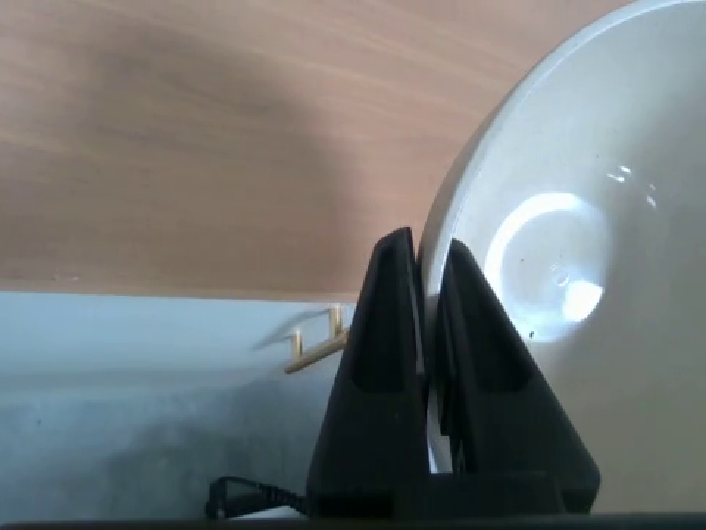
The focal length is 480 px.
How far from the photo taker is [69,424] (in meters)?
0.828

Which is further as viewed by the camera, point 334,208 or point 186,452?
point 186,452

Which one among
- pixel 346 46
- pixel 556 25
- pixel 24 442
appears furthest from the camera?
pixel 24 442

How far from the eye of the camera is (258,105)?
0.289 m

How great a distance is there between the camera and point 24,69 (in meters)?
0.241

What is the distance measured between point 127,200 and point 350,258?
12.2 cm

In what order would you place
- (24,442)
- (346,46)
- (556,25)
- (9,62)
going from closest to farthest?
(9,62) → (346,46) → (556,25) → (24,442)

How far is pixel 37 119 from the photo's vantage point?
0.237 meters

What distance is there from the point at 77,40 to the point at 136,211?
96 mm

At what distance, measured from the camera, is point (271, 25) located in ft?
0.979

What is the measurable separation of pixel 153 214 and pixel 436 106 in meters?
0.210

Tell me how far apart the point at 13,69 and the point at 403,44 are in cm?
23.4

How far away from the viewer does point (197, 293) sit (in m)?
0.246

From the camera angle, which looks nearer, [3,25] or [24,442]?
[3,25]

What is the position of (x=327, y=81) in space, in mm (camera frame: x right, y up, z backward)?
(-16, 117, -311)

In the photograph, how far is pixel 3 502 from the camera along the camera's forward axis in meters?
0.761

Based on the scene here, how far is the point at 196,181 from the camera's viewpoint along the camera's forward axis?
0.261m

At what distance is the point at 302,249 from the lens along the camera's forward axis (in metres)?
0.278

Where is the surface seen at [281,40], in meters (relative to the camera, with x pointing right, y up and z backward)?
(-0.044, 0.138, -0.302)

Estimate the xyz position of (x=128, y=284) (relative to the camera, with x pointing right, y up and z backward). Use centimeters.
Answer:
(-10.5, -0.9, -23.4)

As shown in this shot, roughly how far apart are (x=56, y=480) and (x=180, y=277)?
755 mm

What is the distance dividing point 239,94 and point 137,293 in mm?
128
